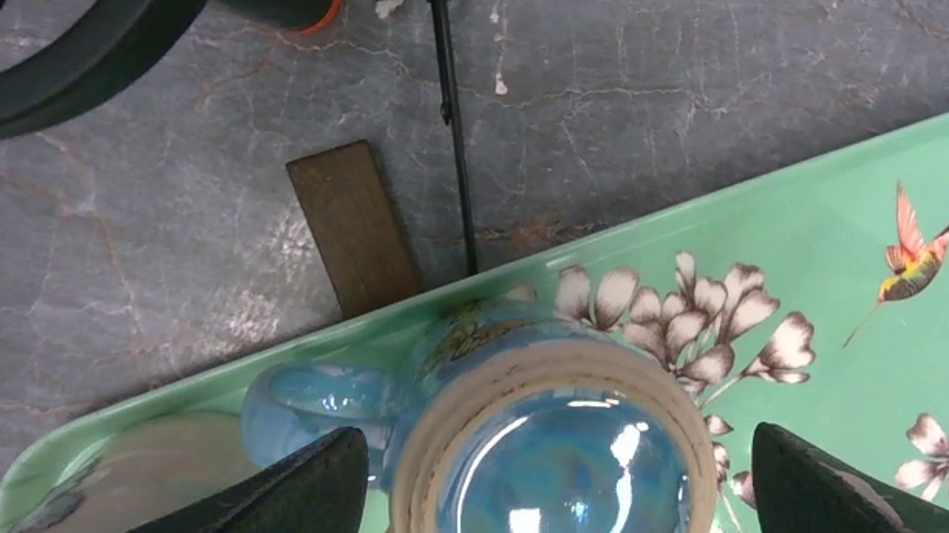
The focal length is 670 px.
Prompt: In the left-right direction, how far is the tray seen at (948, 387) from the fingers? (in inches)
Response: Right: 7.4 in

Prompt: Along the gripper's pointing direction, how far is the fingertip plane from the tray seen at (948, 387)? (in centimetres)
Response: 11.3 cm

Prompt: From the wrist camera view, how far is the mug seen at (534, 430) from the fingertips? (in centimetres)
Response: 0.9 cm

